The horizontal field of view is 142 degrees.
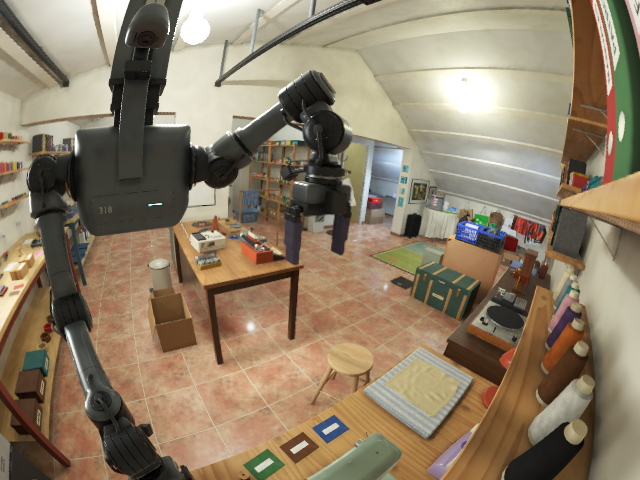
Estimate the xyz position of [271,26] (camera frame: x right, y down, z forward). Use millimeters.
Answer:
(-525, -2313, 2100)

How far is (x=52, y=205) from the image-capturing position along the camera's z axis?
0.357 m

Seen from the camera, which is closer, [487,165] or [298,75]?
[298,75]

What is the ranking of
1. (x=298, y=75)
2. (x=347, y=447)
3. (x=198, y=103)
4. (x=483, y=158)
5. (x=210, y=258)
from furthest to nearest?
(x=483, y=158) → (x=298, y=75) → (x=198, y=103) → (x=210, y=258) → (x=347, y=447)

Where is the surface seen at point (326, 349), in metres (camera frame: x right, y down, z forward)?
(0.058, 0.969, 2.151)

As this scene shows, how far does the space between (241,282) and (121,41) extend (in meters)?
1.590

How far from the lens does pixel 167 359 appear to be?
171.0cm

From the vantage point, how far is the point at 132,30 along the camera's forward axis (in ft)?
0.898

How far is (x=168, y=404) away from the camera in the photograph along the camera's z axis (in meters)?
1.313

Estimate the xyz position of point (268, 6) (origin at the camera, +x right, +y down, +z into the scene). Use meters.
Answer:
(-0.453, -2.056, 1.590)

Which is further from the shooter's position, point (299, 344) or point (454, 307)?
point (454, 307)

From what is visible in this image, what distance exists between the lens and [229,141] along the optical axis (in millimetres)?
614

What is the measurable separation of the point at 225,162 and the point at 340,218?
0.362 metres

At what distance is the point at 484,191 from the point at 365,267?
12.370 feet

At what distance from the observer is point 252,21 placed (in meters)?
1.865

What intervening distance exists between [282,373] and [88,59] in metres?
3.343

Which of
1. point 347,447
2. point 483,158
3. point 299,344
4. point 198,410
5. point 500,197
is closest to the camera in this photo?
point 347,447

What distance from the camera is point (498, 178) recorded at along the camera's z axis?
4.454 meters

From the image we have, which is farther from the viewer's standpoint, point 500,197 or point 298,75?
point 500,197

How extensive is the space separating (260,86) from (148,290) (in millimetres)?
2886

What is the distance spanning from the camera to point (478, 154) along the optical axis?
167.11 inches

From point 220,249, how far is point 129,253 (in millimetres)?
2632

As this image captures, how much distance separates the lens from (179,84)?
222.9cm
